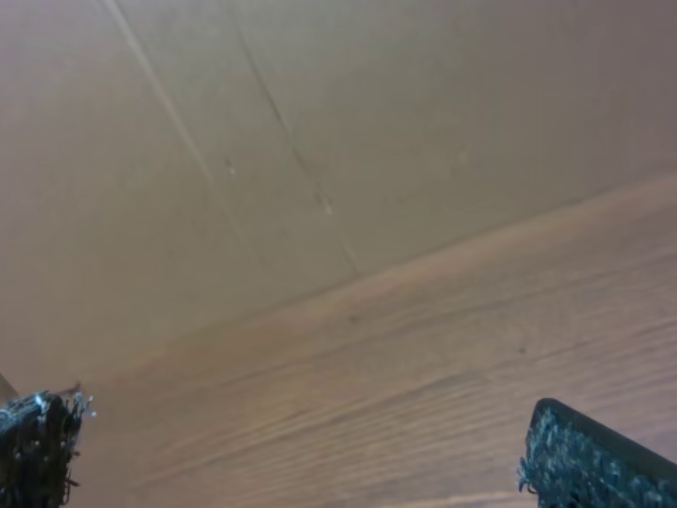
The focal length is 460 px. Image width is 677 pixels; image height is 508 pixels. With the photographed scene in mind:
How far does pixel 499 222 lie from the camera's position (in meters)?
0.612

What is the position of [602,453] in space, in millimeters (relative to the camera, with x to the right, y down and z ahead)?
(41, 31, 75)

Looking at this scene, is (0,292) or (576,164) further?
(0,292)

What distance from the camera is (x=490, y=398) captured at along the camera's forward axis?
37.3 cm

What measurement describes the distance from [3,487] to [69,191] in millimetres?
751

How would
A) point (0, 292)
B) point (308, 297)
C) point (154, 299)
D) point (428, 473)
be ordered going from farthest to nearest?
point (0, 292) > point (154, 299) > point (308, 297) > point (428, 473)

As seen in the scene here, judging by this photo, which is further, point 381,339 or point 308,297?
point 308,297

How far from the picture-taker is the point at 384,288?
61.5 centimetres

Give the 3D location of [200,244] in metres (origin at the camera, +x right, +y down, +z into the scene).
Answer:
(-0.215, -0.014, 0.703)

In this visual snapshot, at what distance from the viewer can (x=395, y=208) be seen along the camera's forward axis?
628 mm

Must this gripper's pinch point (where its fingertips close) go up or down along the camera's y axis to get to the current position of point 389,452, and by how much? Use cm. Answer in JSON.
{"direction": "down", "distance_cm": 12.5}

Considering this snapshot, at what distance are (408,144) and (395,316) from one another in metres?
0.219

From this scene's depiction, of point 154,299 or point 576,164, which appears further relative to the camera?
point 154,299

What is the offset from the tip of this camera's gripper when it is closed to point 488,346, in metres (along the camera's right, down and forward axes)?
(0.143, 0.050, 0.332)

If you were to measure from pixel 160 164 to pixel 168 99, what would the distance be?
9.6 centimetres

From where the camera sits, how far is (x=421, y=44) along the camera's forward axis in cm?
54.0

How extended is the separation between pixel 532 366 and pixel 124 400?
58.3 cm

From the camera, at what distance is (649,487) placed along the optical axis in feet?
0.215

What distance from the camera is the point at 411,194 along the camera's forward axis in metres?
0.616

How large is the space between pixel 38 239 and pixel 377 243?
1.903ft

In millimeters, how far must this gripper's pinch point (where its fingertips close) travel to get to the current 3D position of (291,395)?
422

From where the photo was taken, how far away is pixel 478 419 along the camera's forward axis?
1.181ft

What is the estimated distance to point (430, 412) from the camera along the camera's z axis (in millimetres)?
388

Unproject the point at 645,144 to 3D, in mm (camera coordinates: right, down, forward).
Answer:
(353, -126, 548)

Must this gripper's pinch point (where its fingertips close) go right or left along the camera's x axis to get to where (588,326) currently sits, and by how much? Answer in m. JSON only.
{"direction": "right", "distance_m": 0.214}

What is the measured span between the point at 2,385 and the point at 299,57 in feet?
3.082

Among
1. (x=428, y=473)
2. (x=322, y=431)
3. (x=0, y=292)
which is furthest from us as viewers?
(x=0, y=292)
